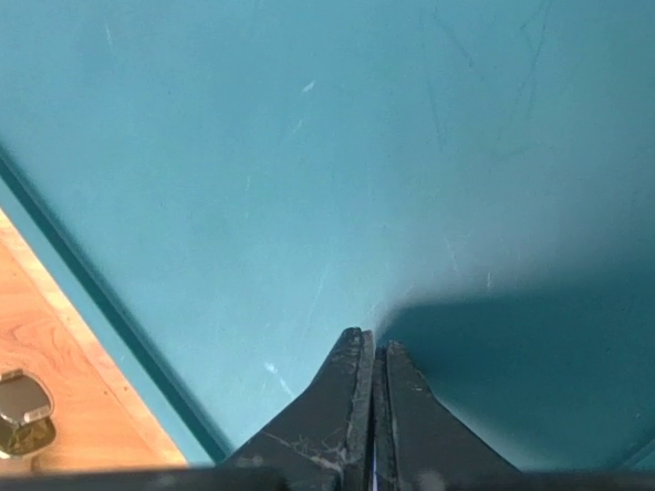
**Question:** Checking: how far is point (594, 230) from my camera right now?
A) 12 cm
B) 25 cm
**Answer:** A

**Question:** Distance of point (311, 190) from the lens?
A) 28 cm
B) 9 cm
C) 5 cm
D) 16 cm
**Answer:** D

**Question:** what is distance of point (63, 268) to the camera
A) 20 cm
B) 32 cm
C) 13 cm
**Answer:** A

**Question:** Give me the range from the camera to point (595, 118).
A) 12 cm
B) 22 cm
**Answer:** A

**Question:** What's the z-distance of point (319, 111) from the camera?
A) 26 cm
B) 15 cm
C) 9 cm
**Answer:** B

